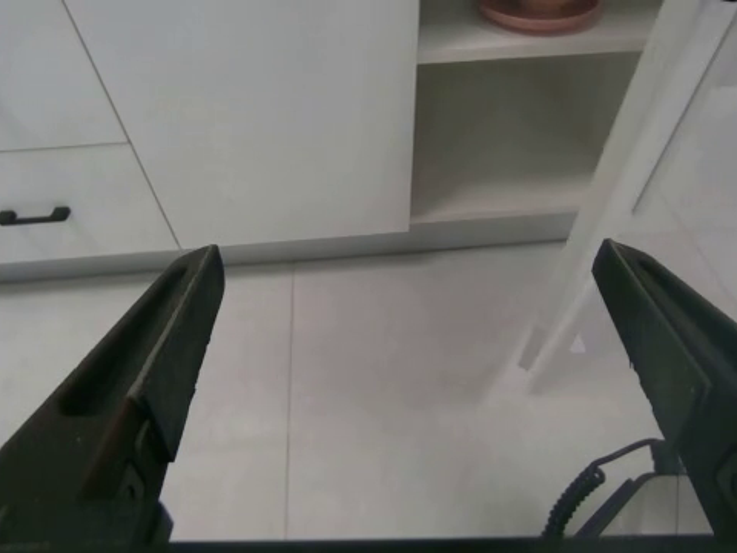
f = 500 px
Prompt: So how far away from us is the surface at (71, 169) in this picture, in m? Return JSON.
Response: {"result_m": 0.717}

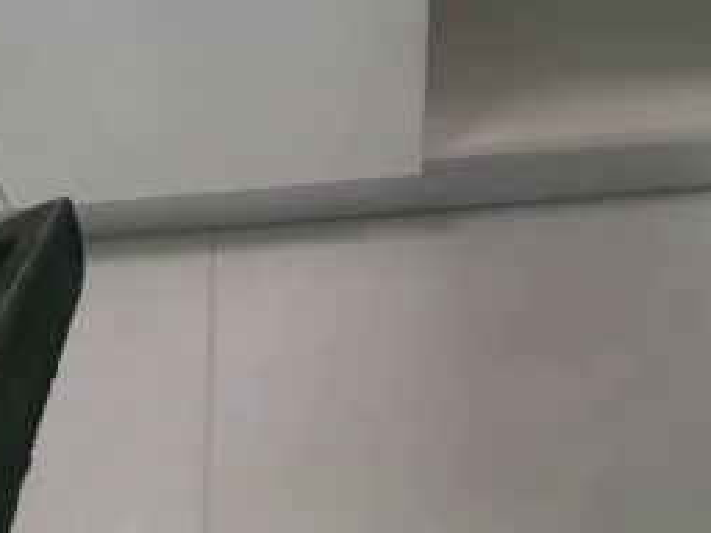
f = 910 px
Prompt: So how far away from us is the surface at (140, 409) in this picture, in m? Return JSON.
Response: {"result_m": 0.836}

